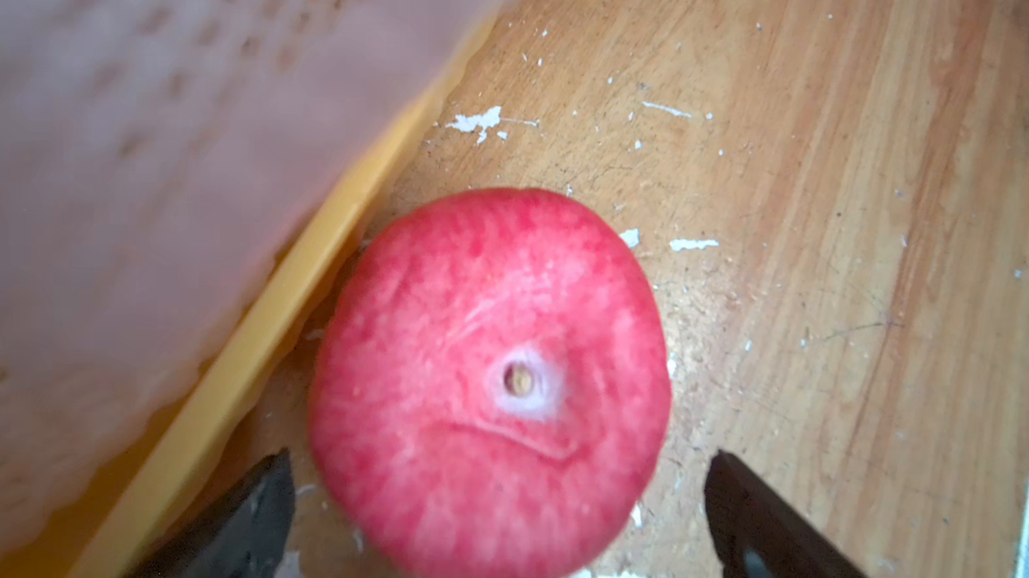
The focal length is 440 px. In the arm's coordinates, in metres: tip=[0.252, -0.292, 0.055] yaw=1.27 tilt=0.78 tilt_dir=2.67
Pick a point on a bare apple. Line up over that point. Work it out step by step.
Bare apple: at (487, 390)
Where the gripper would land: (499, 475)
Gap right in the picture ≈ -0.006 m
Gap up in the picture ≈ 0.017 m
Picture right, in the arm's axes = (cos(yaw), sin(yaw)) = (cos(1.27), sin(1.27)) = (0.296, 0.955)
Picture up, in the arm's axes = (-sin(yaw), cos(yaw)) = (-0.955, 0.296)
Move = gap right · picture right + gap up · picture up = -0.006 · (0.296, 0.955) + 0.017 · (-0.955, 0.296) = (-0.018, -0.001) m
Goal = tip + move = (0.252, -0.292) + (-0.018, -0.001) = (0.234, -0.293) m
Distance to move = √((-0.018)² + (-0.001)²) = 0.018 m
Lined up already (within 0.02 m)? 0.018 < 0.02, so yes
